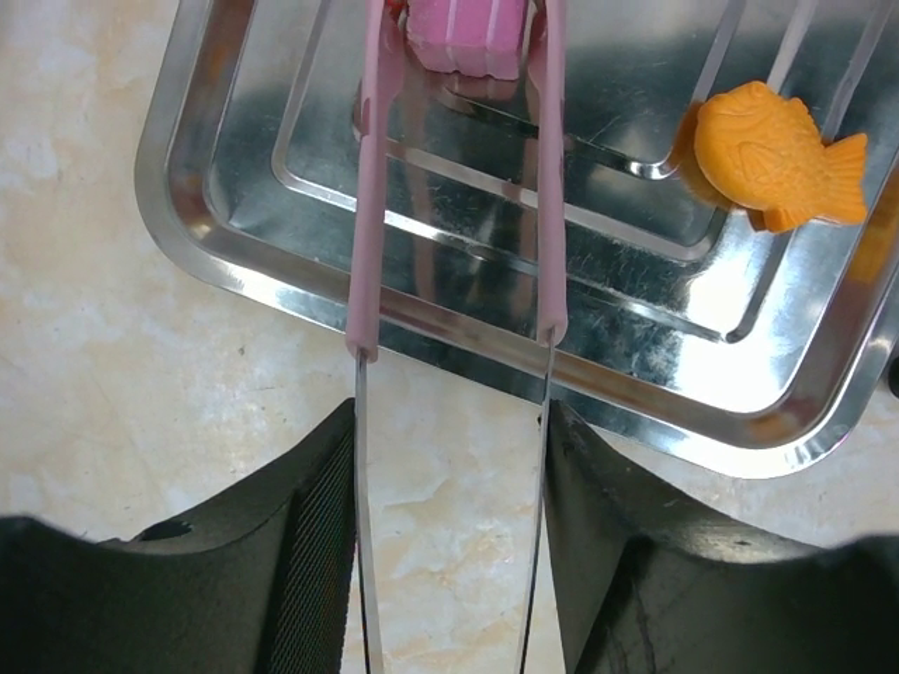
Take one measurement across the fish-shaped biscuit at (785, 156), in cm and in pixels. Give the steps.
Real size ~ 3.3 cm
Edge pixels: (758, 210), (808, 114)
Size in pixels = sqrt((808 - 758)**2 + (210 - 114)**2) = 108 px
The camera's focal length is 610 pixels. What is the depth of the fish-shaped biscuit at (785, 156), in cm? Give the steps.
Depth = focal length * real size / size in pixels = 610 * 3.3 / 108 = 18.6 cm
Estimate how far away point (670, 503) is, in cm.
8.7
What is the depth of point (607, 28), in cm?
20.0
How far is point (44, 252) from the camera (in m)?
0.225
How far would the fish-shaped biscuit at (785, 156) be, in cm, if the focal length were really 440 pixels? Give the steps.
Depth = focal length * real size / size in pixels = 440 * 3.3 / 108 = 13.4 cm
